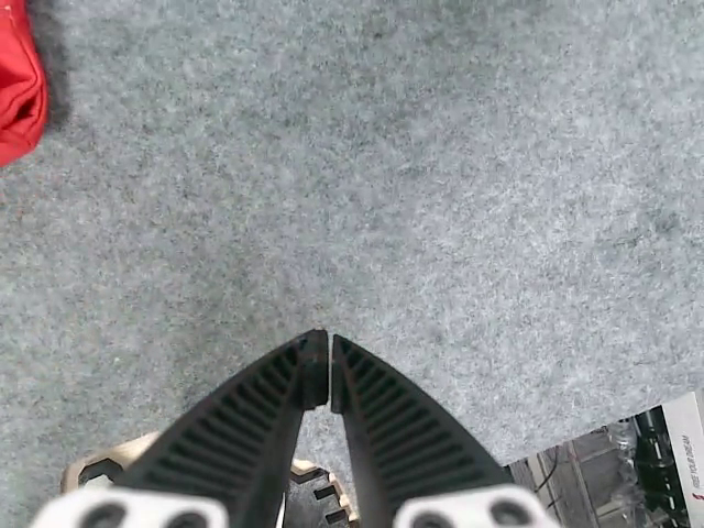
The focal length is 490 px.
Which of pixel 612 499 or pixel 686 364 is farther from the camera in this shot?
pixel 612 499

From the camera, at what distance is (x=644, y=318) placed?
27.1 centimetres

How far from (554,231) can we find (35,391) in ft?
0.885

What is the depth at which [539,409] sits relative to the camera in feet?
0.910

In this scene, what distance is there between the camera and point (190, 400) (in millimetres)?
251

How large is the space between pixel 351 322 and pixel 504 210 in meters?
0.096

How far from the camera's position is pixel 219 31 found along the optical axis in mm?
215

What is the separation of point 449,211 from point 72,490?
0.242m

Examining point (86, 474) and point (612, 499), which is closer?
point (86, 474)

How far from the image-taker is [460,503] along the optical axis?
0.074 meters

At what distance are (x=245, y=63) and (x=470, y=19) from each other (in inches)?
4.07

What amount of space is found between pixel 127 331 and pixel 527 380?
209mm

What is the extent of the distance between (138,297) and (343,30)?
0.156 metres

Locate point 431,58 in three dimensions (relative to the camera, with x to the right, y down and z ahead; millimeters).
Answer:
(32, -95, 229)

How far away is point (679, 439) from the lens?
106.6 cm

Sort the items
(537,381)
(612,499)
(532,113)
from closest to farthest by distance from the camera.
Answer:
(532,113) → (537,381) → (612,499)

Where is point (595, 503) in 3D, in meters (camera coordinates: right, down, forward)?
(0.572, 0.585, 1.221)

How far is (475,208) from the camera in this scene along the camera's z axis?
247 mm

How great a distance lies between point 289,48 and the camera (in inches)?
8.68

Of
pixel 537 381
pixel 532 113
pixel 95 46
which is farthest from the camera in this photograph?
pixel 537 381

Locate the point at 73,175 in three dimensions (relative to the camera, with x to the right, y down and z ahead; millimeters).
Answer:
(-129, -40, 222)

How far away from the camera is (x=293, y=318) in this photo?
0.248 meters

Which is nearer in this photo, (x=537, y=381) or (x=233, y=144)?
(x=233, y=144)
